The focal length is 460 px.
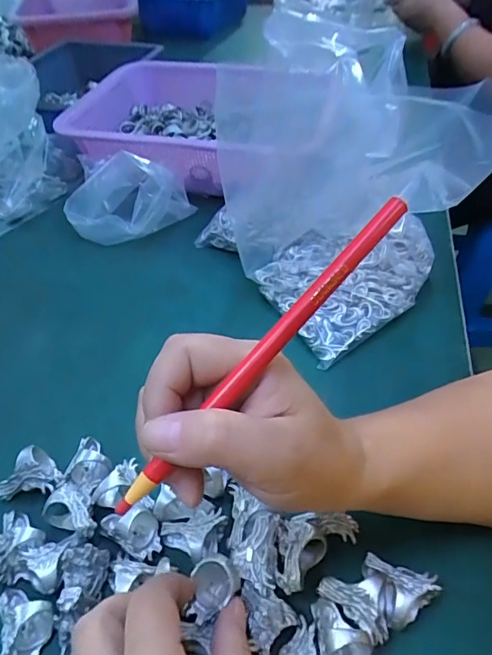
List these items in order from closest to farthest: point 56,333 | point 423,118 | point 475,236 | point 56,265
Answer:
point 423,118, point 56,333, point 56,265, point 475,236

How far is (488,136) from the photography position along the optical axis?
28.2 centimetres

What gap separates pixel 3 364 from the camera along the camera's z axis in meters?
0.40

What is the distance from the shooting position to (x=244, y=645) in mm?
213

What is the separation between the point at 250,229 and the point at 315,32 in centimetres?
19.2

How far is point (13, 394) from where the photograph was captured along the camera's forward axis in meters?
0.38

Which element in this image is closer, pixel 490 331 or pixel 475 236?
pixel 475 236

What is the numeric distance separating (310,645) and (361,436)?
0.11 m

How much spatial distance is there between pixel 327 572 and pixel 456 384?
0.14 m

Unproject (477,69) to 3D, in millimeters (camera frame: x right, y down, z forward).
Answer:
(313, -348, 617)

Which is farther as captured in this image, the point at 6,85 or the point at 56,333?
the point at 6,85

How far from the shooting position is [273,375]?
7.57 inches

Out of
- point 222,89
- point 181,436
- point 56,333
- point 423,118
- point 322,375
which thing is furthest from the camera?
point 222,89

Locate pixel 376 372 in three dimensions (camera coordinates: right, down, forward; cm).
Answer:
(10.6, 3.7, 37.1)

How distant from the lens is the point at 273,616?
0.23 meters

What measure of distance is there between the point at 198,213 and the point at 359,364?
0.857 ft

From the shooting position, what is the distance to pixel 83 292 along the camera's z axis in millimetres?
453

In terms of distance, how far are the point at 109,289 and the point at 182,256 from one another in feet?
0.28

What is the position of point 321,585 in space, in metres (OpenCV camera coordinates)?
(0.042, 0.144, 0.255)

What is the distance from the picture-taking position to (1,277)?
477 millimetres

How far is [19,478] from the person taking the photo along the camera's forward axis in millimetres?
299

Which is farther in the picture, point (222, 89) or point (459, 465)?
point (222, 89)

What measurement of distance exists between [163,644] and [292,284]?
0.957ft
